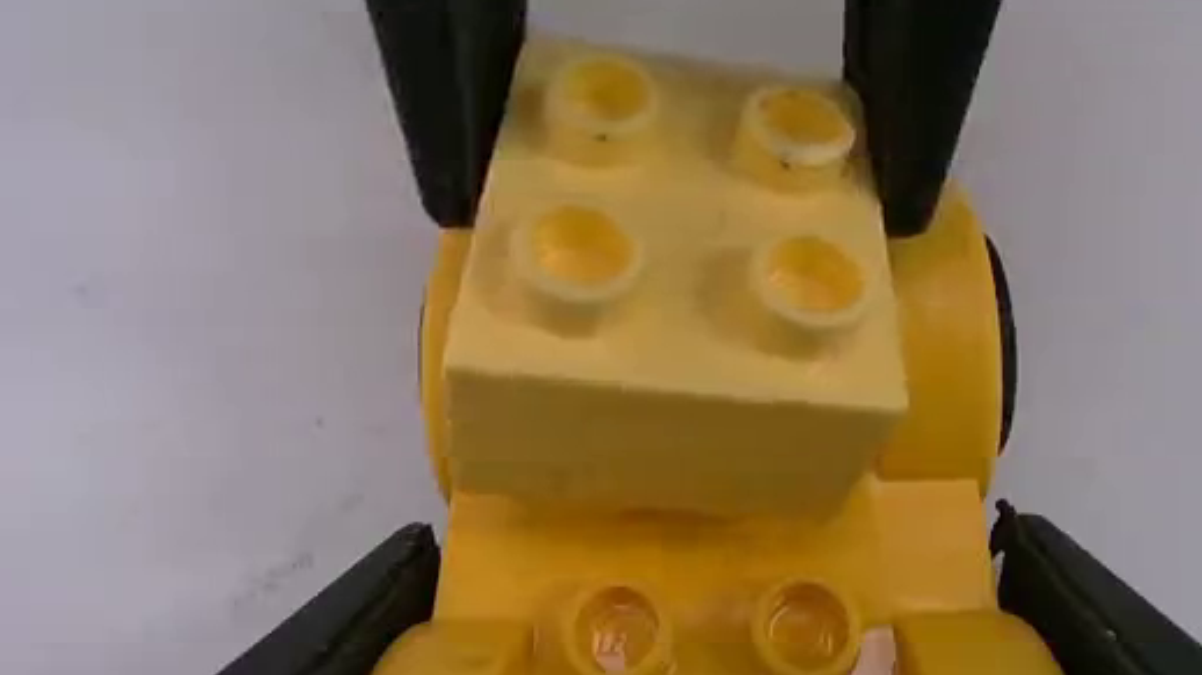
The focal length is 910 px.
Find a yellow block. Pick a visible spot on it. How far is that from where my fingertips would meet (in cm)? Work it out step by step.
Where the fingertips would meet: at (722, 571), depth ≈ 9.5 cm
Yellow block: at (676, 332), depth ≈ 6.9 cm
Ahead = object depth - fingertip depth = 6.9 - 9.5 = -2.6 cm
Right of the fingertips ≈ -0.4 cm
Down from the fingertips ≈ -2.8 cm
Distance = √(ahead² + right² + down²) = √((-2.6)² + (-0.4)² + (-2.8)²) = 3.8 cm
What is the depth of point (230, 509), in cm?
11.0
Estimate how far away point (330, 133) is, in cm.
14.4
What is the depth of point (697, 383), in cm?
6.7
